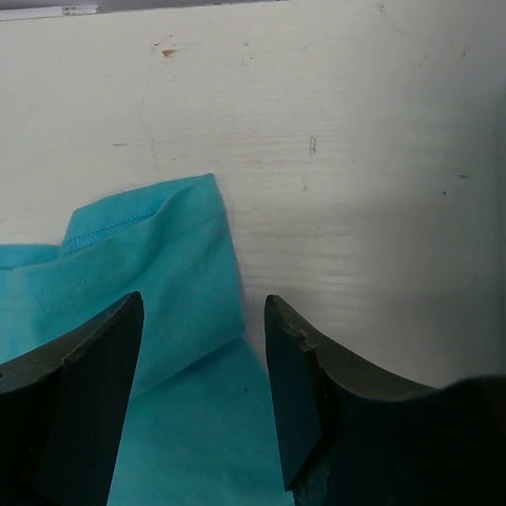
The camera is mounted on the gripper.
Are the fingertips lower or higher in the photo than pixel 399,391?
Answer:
higher
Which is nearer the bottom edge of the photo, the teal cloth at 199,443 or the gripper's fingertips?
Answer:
the teal cloth at 199,443
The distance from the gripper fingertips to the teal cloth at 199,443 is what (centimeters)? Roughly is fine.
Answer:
7 cm
